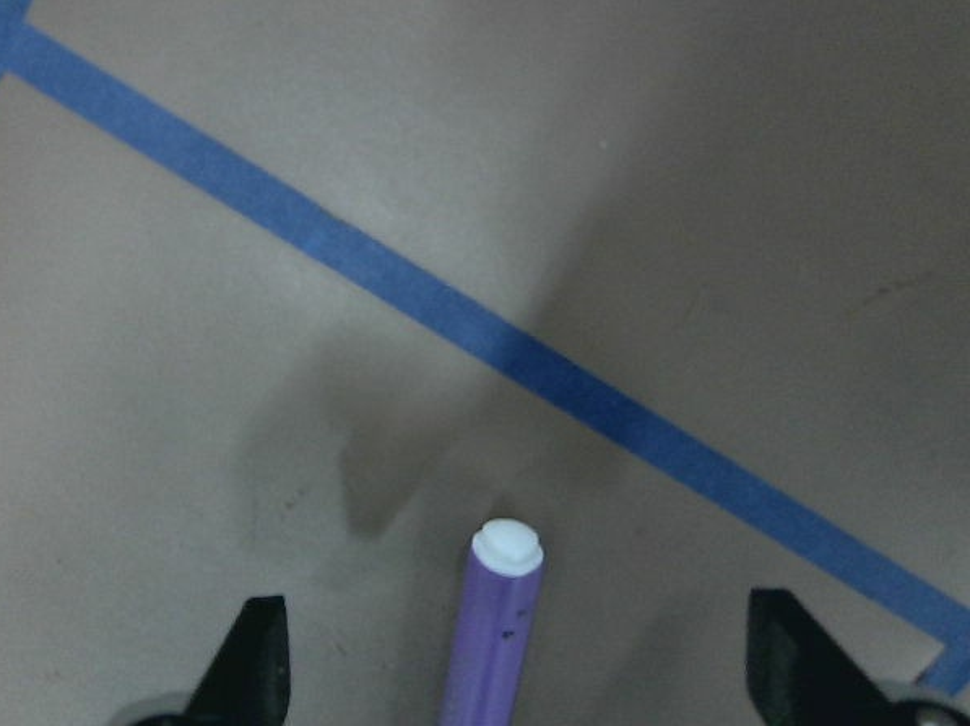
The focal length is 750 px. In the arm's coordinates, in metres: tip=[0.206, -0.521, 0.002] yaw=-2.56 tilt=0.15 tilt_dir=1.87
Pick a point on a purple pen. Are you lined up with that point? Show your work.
Purple pen: at (506, 556)
Going straight down, the gripper lands at: (512, 609)
Error right in the picture ≈ -0.001 m
Error up in the picture ≈ 0.014 m
Picture right, in the arm's axes = (cos(yaw), sin(yaw)) = (cos(-2.56), sin(-2.56)) = (-0.836, -0.549)
Picture up, in the arm's axes = (-sin(yaw), cos(yaw)) = (0.549, -0.836)
Move = error right × picture right + error up × picture up = -0.001 × (-0.836, -0.549) + 0.014 × (0.549, -0.836) = (0.009, -0.011) m
Goal = tip + move = (0.206, -0.521) + (0.009, -0.011) = (0.215, -0.532) m
Length of the move = √(0.009² + (-0.011)²) = 0.014 m
Lined up (within 0.02 m)? 0.014 < 0.02, so yes
